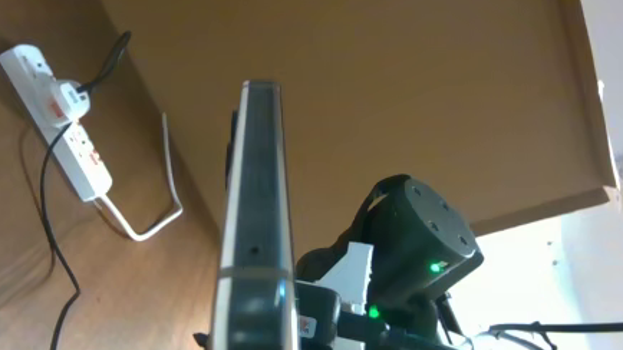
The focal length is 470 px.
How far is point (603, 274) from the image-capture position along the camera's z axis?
2.666m

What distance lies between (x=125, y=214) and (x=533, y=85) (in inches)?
29.66

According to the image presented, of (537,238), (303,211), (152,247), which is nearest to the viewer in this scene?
(152,247)

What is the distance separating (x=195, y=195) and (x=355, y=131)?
0.362 m

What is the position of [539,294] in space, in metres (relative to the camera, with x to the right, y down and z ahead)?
(1.299, 0.693, 2.772)

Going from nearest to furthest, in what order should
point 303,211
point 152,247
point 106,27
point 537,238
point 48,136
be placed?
point 48,136 < point 152,247 < point 106,27 < point 303,211 < point 537,238

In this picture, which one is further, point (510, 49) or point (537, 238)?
point (537, 238)

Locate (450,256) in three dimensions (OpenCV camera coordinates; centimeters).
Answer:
(7.5, 4.5, 26.1)

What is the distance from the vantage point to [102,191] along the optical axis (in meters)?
0.599

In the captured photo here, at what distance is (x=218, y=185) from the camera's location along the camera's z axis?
1.015 metres

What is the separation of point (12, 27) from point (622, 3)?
2512mm

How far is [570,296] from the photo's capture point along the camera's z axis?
2.766 metres

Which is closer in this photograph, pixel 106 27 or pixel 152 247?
pixel 152 247

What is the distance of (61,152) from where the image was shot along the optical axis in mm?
562

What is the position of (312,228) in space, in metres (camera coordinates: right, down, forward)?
(-0.001, 0.119, 1.028)

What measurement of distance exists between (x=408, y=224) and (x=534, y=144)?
2.540 feet

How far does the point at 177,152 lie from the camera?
0.982 metres

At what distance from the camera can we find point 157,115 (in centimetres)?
94.5

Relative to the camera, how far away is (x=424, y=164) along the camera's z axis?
3.171 feet

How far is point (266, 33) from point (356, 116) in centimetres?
23.9

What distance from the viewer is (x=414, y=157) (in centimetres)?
96.4

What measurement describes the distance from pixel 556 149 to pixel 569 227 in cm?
196.5
